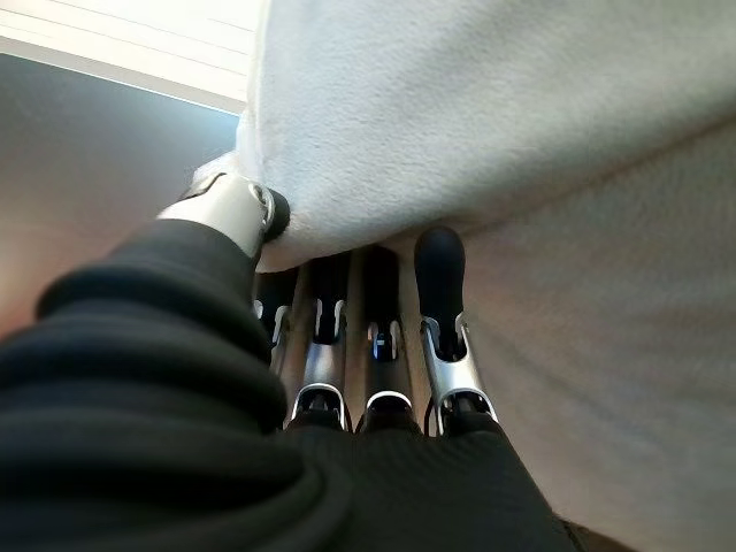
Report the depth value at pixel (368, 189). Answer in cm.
10.4 cm
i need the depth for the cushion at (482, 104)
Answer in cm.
10.1 cm
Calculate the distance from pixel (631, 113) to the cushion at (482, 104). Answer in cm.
3.6 cm
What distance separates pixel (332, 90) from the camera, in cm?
10.9 cm
